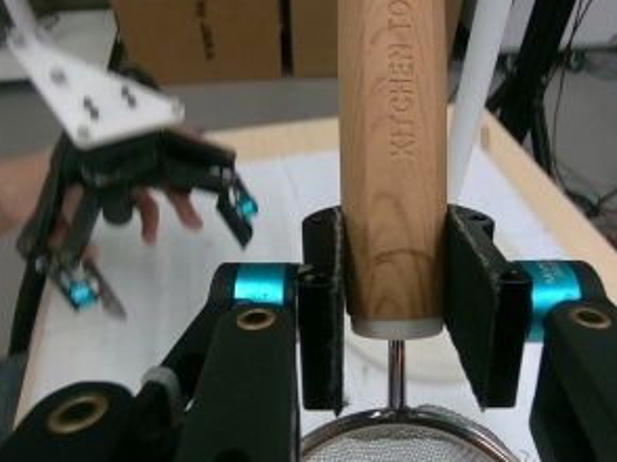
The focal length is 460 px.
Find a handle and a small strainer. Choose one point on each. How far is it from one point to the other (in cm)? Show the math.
Handle: pixel (391, 38), depth: about 9.4 cm
Small strainer: pixel (399, 442), depth: about 9.4 cm
Difference in the image plane: about 8.3 cm
Depth difference = 9.4 - 9.4 = 0.0 cm
Total distance = sqrt(difference in the image plane^2 + depth difference^2) = sqrt(8.3^2 + 0.0^2) = 8.3 cm
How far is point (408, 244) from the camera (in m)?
0.096
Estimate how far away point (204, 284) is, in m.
0.429
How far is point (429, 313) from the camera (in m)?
0.098
